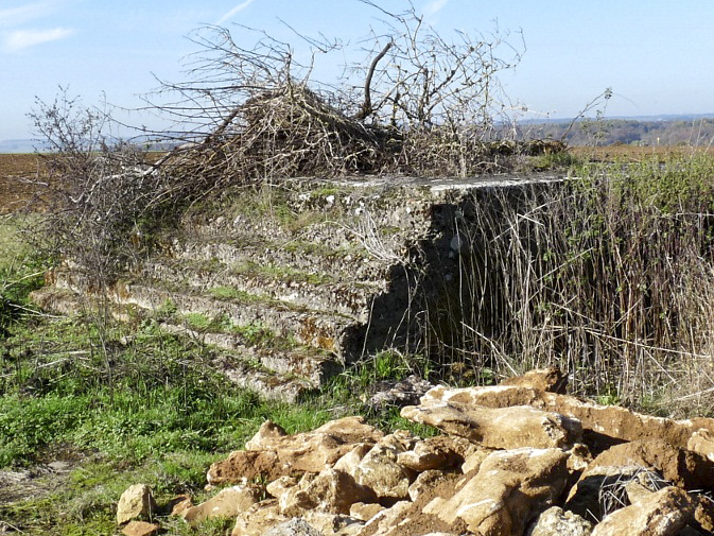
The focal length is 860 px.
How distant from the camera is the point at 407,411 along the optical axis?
14.9ft

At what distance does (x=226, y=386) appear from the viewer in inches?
259

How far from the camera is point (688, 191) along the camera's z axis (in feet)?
22.0

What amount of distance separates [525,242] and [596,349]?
106 centimetres

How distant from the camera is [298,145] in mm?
8875

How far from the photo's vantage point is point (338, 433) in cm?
477

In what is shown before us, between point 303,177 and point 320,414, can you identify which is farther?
point 303,177

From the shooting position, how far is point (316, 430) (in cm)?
494

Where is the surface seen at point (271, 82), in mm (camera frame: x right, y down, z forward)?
(-921, -1995, 9215)

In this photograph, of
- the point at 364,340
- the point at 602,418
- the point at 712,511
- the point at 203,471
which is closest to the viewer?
the point at 712,511

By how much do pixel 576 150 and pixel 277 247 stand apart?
385 centimetres

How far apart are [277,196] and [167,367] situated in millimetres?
2168

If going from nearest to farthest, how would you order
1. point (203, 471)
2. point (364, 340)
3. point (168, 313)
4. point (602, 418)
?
point (602, 418) < point (203, 471) < point (364, 340) < point (168, 313)

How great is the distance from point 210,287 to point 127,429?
2.23 m

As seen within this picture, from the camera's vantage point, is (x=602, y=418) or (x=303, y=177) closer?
(x=602, y=418)

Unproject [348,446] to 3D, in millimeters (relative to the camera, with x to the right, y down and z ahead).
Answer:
(-43, 940, 4581)

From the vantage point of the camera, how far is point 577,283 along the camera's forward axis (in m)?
6.36

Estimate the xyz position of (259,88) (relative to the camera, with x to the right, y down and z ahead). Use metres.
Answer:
(-1.05, -1.93, 9.25)

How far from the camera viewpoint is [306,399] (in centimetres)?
615

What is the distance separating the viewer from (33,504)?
15.9ft

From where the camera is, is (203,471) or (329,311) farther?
(329,311)

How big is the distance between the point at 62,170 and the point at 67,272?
142 centimetres

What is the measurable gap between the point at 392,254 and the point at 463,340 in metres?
0.89
